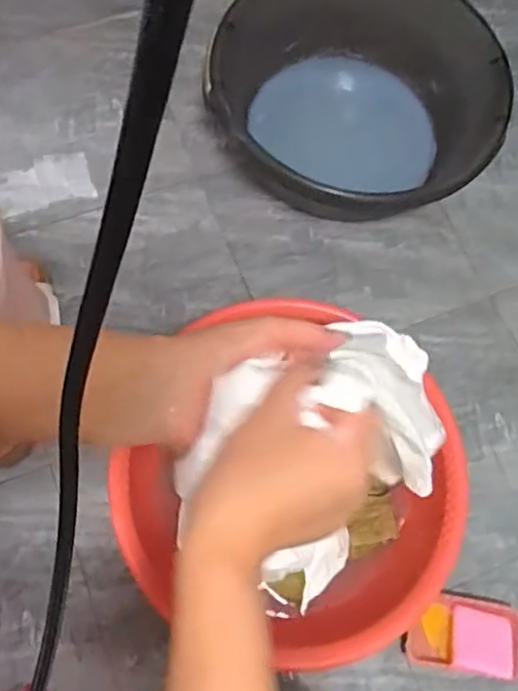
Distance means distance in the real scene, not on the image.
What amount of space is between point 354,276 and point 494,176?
29.2 centimetres

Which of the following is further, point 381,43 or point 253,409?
point 381,43

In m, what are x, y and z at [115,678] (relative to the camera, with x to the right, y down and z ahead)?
(-0.157, 0.361, 0.737)

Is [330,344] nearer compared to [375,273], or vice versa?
[330,344]

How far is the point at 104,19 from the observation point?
3.549 feet

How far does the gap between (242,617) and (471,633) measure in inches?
22.54

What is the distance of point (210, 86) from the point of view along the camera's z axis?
885 millimetres

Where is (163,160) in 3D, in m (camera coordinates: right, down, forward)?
(-0.153, -0.298, 1.049)

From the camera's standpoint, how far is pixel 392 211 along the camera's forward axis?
3.164ft

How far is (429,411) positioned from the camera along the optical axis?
2.099 feet

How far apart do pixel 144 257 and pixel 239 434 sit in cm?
64.4

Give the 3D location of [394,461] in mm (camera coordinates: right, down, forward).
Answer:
(127, 108, 636)

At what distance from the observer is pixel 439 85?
37.17 inches

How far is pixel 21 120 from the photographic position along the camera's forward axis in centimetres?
97.7

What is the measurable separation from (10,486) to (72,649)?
0.197m

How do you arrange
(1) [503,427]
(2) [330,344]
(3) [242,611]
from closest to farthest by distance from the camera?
(3) [242,611], (2) [330,344], (1) [503,427]

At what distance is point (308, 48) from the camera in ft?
3.343

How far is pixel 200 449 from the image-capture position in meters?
0.345

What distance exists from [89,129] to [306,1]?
378mm

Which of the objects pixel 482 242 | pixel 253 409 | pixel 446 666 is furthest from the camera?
pixel 482 242

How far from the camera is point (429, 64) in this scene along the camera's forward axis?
3.117ft

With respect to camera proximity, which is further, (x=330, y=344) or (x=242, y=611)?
(x=330, y=344)

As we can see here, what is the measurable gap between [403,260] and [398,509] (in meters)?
0.354
